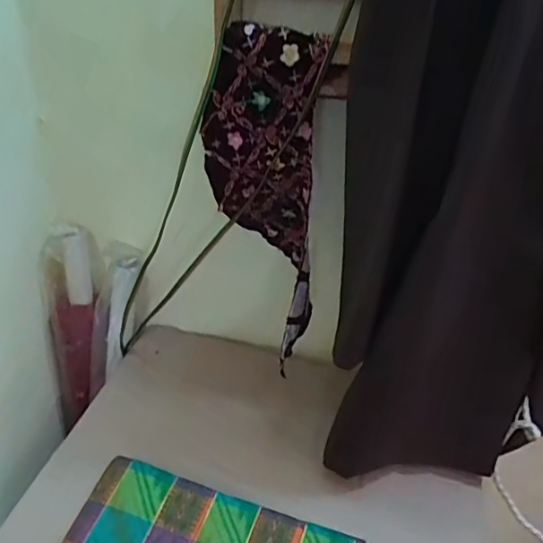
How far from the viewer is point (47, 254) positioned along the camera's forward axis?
691 mm

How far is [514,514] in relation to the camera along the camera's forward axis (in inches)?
24.89

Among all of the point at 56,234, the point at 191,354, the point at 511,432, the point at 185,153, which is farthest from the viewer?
the point at 191,354

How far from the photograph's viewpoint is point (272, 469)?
0.635m

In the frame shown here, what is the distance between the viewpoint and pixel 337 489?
62.5 cm

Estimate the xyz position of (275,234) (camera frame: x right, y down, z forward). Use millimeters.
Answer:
(4, -41, 630)

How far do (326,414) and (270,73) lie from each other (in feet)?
1.380

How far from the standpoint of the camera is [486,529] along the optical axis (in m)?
0.622

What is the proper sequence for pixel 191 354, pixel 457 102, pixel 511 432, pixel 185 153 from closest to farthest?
pixel 457 102, pixel 185 153, pixel 511 432, pixel 191 354

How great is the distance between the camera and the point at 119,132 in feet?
1.742

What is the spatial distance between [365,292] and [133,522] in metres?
0.315

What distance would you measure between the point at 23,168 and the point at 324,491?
49.5 cm

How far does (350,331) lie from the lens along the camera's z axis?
0.527m

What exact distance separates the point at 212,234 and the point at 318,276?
18.3cm

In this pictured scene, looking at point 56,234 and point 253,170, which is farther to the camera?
point 56,234

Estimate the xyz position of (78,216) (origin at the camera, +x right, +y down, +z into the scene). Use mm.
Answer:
(-240, -69, 714)

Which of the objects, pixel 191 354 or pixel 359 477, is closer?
pixel 359 477

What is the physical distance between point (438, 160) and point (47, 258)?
0.464 m

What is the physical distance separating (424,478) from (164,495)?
0.286 m

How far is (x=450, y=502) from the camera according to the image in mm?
635

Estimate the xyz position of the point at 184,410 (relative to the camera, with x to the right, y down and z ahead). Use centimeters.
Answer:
(-10.2, 16.3, 67.1)

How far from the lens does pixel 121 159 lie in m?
0.546

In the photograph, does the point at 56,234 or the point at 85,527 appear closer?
the point at 85,527
